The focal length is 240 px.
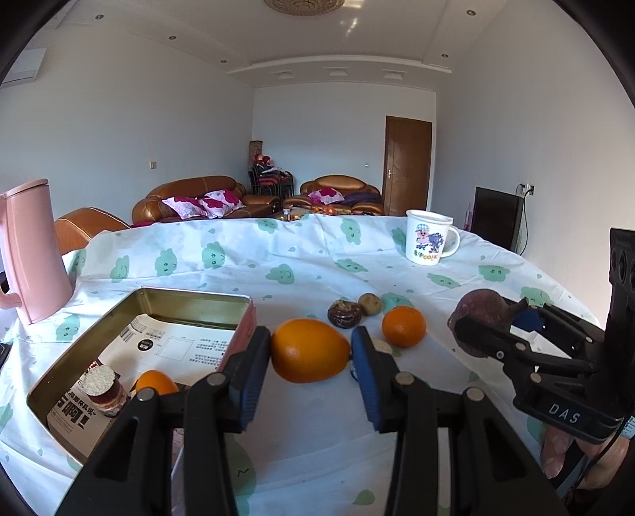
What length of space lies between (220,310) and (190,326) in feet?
0.156

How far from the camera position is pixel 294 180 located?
4454mm

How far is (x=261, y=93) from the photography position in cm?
391.8

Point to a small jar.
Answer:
[105,391]

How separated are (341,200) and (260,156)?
6.215 ft

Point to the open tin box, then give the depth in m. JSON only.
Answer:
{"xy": [191, 304], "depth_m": 0.237}

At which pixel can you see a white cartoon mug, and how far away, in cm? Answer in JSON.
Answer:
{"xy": [429, 237], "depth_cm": 42.2}

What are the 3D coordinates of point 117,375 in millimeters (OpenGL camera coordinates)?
(-181, -98, -158)

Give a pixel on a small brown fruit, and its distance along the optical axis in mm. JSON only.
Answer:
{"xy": [370, 304], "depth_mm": 279}

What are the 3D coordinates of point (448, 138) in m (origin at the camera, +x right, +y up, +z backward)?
(2.203, 2.128, -2.989)

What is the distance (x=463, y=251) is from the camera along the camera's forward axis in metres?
0.446

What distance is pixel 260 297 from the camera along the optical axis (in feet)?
1.039

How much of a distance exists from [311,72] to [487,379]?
4.684 m

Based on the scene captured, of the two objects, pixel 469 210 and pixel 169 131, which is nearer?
pixel 469 210

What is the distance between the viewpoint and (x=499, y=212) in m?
1.382

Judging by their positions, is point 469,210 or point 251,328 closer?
point 251,328

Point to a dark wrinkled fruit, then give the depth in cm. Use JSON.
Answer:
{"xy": [344, 314], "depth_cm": 25.7}

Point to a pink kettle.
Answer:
(32,254)

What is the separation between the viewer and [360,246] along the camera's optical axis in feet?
1.647

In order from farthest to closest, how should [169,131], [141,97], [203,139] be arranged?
[203,139], [169,131], [141,97]

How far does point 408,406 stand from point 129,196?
297.9 centimetres

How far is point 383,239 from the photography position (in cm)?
51.6

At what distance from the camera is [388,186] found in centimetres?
415.5
